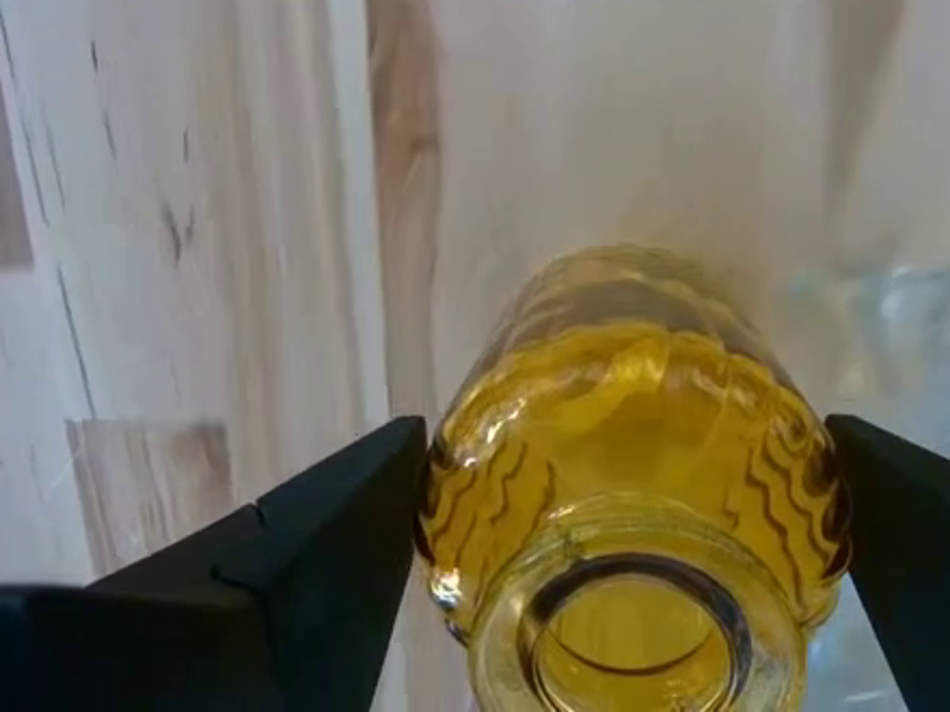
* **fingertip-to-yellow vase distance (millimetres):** 26
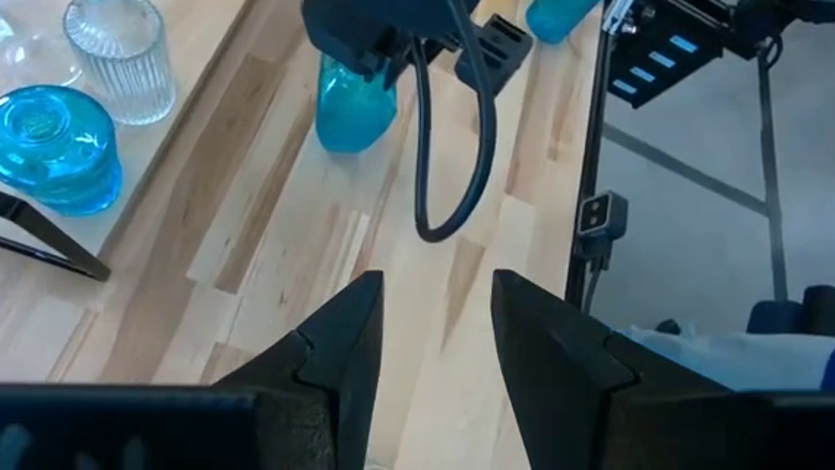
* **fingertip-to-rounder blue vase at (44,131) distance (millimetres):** 274
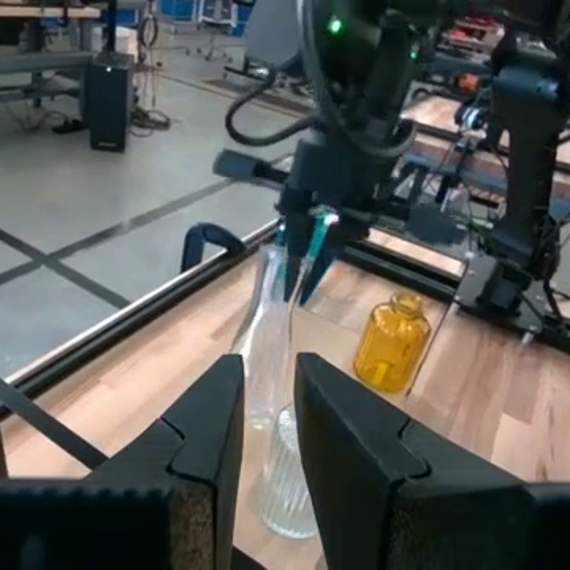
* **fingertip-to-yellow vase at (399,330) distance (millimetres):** 433
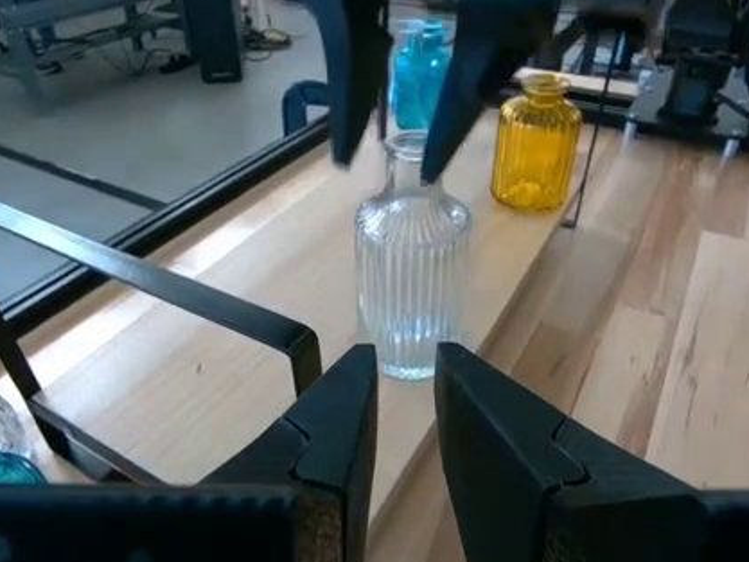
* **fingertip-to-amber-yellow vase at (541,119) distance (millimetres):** 372
